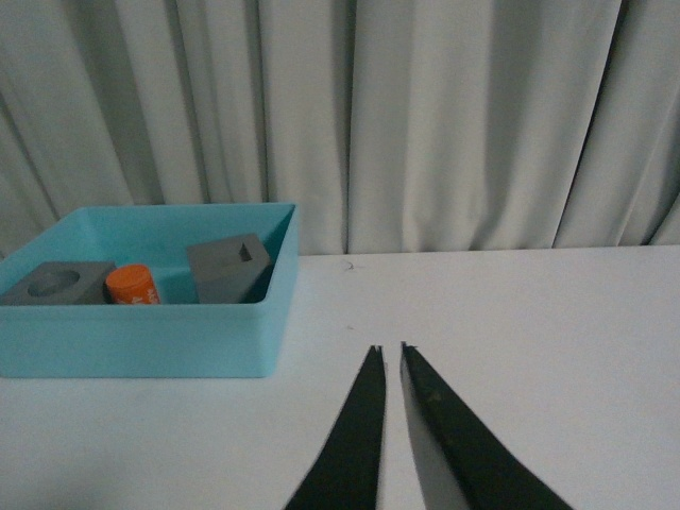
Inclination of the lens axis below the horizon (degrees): 31 degrees
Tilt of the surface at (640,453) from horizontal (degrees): 0 degrees
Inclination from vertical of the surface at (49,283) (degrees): 58 degrees
